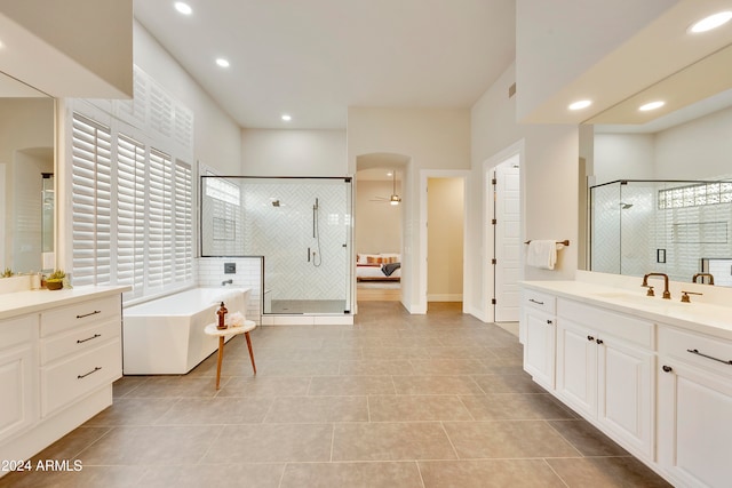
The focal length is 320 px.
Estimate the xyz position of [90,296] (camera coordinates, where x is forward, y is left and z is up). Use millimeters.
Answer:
(1978, 1714, -328)

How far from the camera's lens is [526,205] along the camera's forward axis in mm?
3551

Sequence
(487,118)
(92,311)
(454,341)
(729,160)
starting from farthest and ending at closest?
1. (487,118)
2. (454,341)
3. (92,311)
4. (729,160)

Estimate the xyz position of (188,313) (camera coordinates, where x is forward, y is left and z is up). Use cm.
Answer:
(282, 158, -62)

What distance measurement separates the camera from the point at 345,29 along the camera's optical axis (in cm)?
318

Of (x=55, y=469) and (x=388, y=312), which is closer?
(x=55, y=469)

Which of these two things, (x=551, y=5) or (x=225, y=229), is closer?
(x=551, y=5)

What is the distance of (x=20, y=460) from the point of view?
1636mm

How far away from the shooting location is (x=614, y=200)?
2375 mm

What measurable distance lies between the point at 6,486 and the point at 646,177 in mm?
3955

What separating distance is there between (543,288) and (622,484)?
3.82ft

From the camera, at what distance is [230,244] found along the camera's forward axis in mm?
4922

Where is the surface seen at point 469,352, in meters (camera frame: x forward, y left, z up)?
(3.35, -1.09, -1.15)

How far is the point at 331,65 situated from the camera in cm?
386

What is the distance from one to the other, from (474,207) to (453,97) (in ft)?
5.46

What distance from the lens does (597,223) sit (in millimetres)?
2576

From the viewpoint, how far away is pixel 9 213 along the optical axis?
2.04m

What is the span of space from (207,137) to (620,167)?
4.83 meters

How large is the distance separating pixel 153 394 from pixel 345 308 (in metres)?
2.61

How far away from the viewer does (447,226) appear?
642cm

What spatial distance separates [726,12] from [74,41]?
3.26 metres

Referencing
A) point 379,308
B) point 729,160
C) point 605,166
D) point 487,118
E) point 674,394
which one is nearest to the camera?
point 674,394
